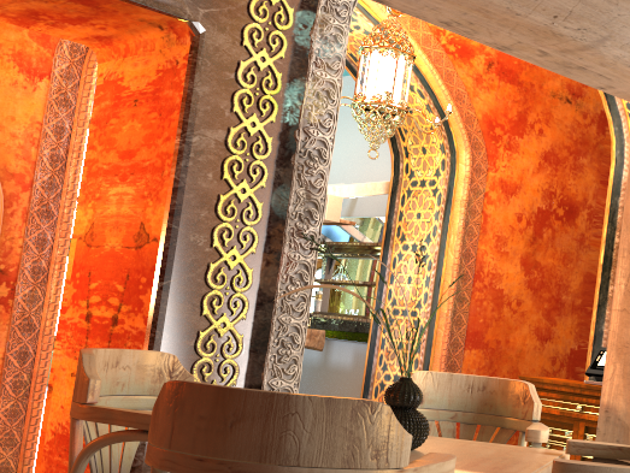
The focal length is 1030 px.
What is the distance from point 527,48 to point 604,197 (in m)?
8.17

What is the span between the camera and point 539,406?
4290 mm

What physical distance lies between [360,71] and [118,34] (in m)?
3.34

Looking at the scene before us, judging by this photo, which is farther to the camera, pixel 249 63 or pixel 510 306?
pixel 510 306

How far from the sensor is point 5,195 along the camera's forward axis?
832 cm

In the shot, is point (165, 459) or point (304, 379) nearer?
point (165, 459)

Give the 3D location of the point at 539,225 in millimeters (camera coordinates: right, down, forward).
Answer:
(2384, -132, 11145)

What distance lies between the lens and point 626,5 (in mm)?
3501

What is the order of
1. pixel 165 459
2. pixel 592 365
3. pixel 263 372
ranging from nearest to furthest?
pixel 165 459, pixel 263 372, pixel 592 365

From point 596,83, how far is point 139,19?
7.97ft

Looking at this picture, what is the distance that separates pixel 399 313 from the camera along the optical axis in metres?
11.0

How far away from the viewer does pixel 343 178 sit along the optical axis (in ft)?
43.7

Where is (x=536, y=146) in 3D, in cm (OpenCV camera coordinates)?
(233, -100, 1110)

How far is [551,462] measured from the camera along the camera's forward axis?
11.2ft

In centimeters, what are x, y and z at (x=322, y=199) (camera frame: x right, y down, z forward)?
(5, -20, 575)

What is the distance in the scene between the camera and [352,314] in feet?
41.4

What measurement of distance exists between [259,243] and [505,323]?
5740 millimetres

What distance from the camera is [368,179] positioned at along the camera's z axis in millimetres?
12888

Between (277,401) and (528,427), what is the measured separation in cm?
178

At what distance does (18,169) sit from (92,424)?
4814 millimetres

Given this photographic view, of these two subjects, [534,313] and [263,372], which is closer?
[263,372]

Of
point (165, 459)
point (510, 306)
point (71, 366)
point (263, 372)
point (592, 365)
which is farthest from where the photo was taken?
point (510, 306)

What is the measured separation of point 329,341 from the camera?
13.0 metres
